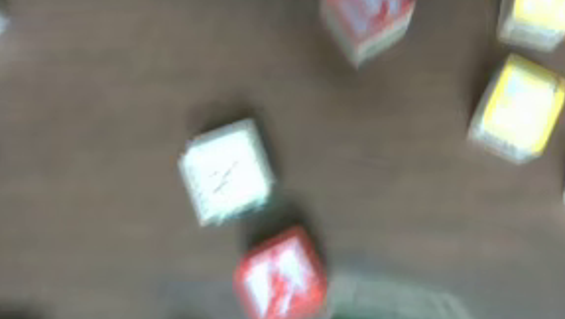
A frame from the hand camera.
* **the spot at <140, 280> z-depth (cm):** 30.1
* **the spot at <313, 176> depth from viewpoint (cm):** 30.0
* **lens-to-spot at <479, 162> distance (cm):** 29.4
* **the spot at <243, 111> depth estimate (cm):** 30.6
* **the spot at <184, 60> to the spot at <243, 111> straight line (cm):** 3.6
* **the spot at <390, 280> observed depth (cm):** 29.1
